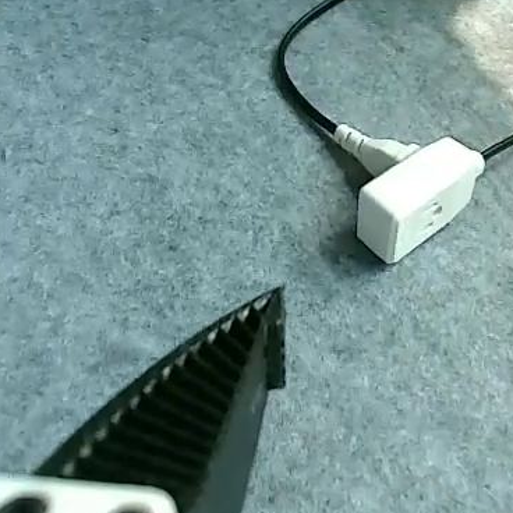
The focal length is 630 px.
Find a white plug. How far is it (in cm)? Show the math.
Position in the image: (413, 200)
Opposite edges: (360, 238), (479, 152)
Size in pixels = sqrt((479 - 360)^2 + (238 - 152)^2) = 147 px
Real size: about 5.7 cm
Depth = focal length * real size / size in pixels = 630 * 5.7 / 147 = 24.4 cm
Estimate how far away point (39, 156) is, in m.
0.24
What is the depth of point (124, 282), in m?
0.22
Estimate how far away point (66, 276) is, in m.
0.22
